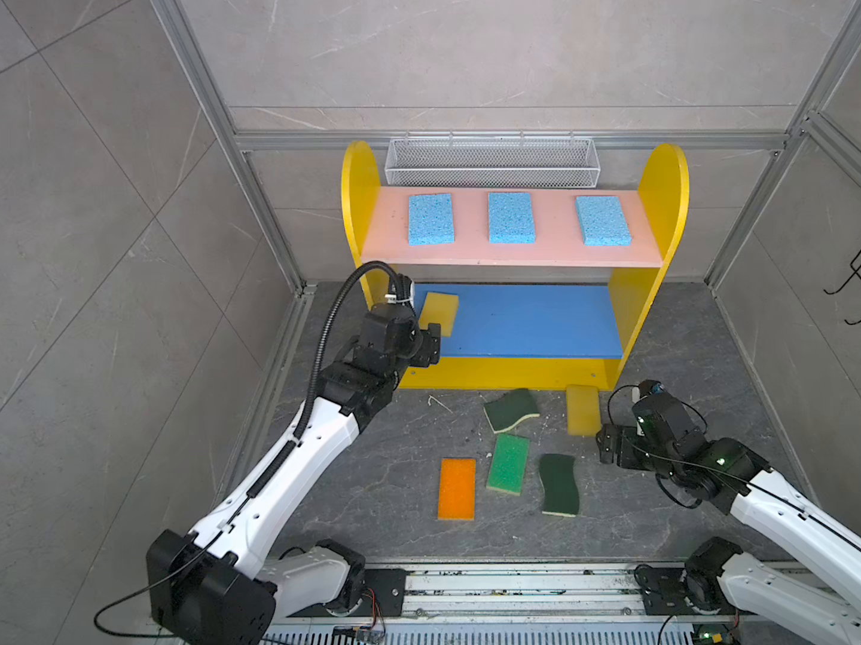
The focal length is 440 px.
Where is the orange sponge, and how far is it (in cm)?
(457, 479), 86.5 cm
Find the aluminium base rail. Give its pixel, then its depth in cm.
(619, 608), 74.9 cm
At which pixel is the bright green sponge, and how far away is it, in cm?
(507, 470), 87.1 cm
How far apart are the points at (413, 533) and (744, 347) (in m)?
0.934
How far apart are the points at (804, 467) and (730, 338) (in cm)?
35.7
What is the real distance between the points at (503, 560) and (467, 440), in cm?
23.9
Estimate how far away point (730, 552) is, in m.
0.657
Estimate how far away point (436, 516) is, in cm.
82.0
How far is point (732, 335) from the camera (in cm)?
117.8
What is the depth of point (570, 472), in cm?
87.5
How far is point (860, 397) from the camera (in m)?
0.804
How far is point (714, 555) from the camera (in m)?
0.665
